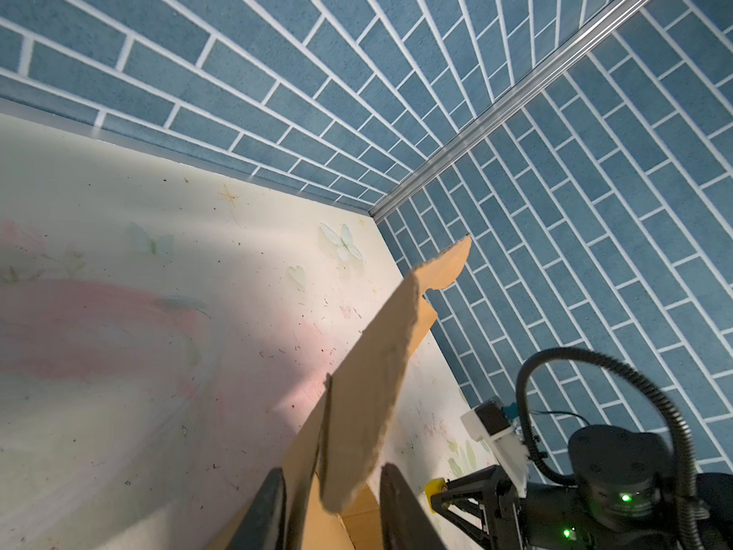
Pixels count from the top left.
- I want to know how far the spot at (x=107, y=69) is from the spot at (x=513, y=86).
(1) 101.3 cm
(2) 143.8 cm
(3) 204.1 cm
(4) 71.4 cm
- (4) 71.4 cm
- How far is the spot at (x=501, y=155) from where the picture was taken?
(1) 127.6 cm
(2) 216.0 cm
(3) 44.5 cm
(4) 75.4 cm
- (4) 75.4 cm
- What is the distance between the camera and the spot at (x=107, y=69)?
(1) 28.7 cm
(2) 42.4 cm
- (1) 28.7 cm
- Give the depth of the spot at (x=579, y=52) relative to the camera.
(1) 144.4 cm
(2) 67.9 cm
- (2) 67.9 cm
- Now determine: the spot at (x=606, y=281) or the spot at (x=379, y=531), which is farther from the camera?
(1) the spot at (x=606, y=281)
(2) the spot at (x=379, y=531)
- (1) the spot at (x=606, y=281)
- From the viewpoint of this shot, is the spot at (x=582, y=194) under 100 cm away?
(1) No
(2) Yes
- (2) Yes
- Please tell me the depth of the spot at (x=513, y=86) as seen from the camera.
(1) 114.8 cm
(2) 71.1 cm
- (2) 71.1 cm
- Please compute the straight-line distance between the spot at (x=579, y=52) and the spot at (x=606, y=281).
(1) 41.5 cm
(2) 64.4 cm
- (1) 41.5 cm
